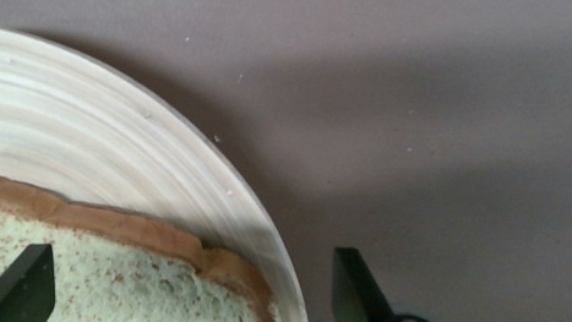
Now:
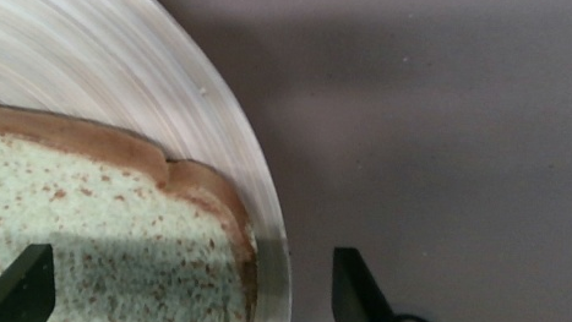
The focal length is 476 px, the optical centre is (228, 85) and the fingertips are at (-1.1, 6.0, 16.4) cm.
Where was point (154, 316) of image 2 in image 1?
out of view
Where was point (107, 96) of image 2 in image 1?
[155, 194]
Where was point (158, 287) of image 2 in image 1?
out of view
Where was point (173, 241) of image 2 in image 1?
[209, 318]
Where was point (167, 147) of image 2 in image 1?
[204, 236]
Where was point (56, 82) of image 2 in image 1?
[115, 183]
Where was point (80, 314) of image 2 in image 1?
out of view
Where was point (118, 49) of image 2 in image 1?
[162, 160]
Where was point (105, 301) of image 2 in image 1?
out of view
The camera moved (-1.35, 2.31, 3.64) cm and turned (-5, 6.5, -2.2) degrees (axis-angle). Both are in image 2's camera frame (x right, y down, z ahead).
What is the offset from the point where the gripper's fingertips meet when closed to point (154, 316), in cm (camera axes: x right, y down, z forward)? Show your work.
In image 1: out of view, so can't triangulate
Estimated depth ≈ 15.6 cm
Right of the camera = (x − centre x) × depth / focal length = (154 − 228) × 15.6 / 476 = -2.4 cm
Down from the camera = (y − centre y) × depth / focal length = (316 − 85) × 15.6 / 476 = 7.6 cm
Offset = (right, down, depth) − fingertips = (-2.4, 7.6, 15.6) − (-1.1, 6.0, 16.4) = (-1.3, 1.6, -0.8) cm
Would closing now pinch that exact spot? maybe
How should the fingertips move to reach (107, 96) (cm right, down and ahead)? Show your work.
In image 1: (155, 194)
Lens distortion: small
Corrected for the turn = (155, 194) rotated by (5, -6.5, 2.2) degrees = (97, 149)
Parallax in y = 149 − 96 = 53 px
Pixels from centre = 149 − 85 = 64 px
Depth = (focal length × move down − pixels from centre × move ahead) / parallax = (476 × 2.31 − 64 × 3.64) / 53 = (1099.56 − 232.96) / 53 = 866.6 / 53 = 16.4 cm
Right of the camera = (x − centre x) × depth / focal length = (107 − 228) × 16.4 / 476 = -4.2 cm
Down from the camera = (y − centre y) × depth / focal length = (96 − 85) × 16.4 / 476 = 0.4 cm
Offset = (right, down, depth) − fingertips = (-4.2, 0.4, 16.4) − (-1.1, 6.0, 16.4) = (-3.1, -5.6, 0.0) cm
Would closing now pinch that exact spot? no
